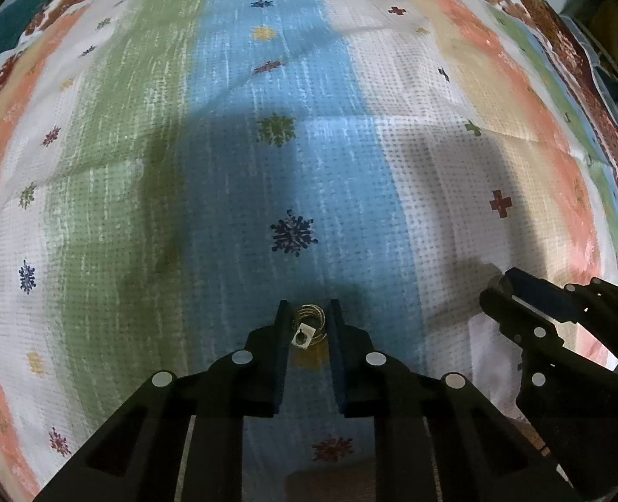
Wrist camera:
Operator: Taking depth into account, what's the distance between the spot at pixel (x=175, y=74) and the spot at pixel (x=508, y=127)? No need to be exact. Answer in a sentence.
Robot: The 3D distance between the spot at pixel (x=175, y=74) and the spot at pixel (x=508, y=127) comes to 27 cm.
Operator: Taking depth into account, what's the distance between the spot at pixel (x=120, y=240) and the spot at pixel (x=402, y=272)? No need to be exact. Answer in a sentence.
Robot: The 3D distance between the spot at pixel (x=120, y=240) and the spot at pixel (x=402, y=272) comes to 15 cm.
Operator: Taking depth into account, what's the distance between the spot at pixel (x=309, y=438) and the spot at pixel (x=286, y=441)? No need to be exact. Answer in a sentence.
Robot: The 3D distance between the spot at pixel (x=309, y=438) and the spot at pixel (x=286, y=441) comes to 1 cm.
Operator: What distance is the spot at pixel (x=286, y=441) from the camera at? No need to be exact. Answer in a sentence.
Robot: From where the picture was taken, the spot at pixel (x=286, y=441) is about 11 cm away.
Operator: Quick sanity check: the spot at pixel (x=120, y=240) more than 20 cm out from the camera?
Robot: No
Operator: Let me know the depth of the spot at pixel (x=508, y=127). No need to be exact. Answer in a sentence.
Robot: The spot at pixel (x=508, y=127) appears at a camera distance of 16 cm.
